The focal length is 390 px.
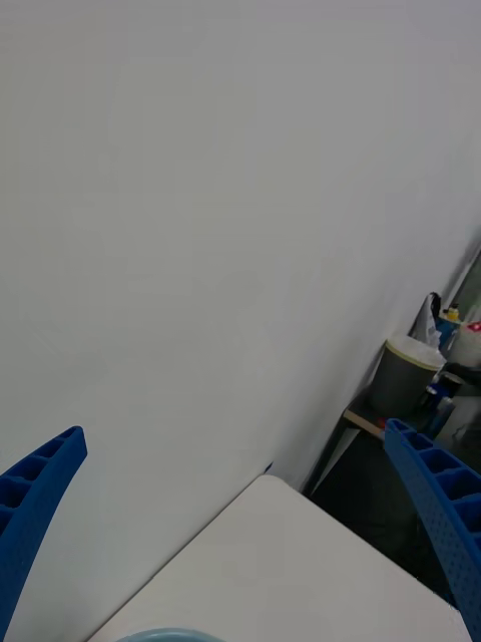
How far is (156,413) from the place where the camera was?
33.5cm

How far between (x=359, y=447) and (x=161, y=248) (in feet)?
7.488

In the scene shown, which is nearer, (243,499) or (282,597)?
(282,597)

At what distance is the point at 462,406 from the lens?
56.51 inches

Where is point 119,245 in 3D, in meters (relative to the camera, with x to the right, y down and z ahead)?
(-0.066, -0.043, 0.218)

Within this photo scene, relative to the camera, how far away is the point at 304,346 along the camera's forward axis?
1.958 feet

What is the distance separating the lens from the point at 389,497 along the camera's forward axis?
1897 millimetres

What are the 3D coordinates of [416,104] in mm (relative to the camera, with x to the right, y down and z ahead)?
(231, -284, 508)

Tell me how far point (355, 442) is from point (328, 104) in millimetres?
2249

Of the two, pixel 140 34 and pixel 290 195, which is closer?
pixel 140 34

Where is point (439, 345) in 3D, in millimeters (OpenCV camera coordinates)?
(1077, 121, 2108)

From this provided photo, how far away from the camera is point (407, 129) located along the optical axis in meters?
0.525

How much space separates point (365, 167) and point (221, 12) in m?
0.309

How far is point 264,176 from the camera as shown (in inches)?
11.86

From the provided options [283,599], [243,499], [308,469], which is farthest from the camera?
[308,469]

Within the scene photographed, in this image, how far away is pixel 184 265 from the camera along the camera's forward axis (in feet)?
0.896

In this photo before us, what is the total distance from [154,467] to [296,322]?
25.1 cm

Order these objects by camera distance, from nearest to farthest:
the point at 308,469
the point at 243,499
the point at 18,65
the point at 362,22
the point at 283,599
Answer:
the point at 18,65 < the point at 362,22 < the point at 283,599 < the point at 243,499 < the point at 308,469

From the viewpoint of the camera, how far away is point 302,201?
1.220ft

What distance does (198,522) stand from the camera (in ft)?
1.850

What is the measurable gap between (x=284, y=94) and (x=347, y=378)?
0.881 metres

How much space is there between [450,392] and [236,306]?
1406 millimetres

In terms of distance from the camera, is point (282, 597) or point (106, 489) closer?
point (106, 489)
